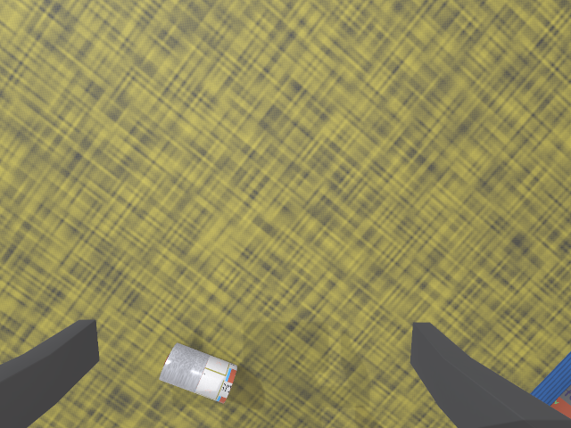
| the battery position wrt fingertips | 5 centimeters left, 9 centimeters down, 10 centimeters forward. |
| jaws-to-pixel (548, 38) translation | 20 centimeters right, 15 centimeters up, 14 centimeters forward. |
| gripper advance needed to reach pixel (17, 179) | 12 centimeters. |
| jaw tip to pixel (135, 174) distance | 17 centimeters. |
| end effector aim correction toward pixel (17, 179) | 18 centimeters left, 5 centimeters up. |
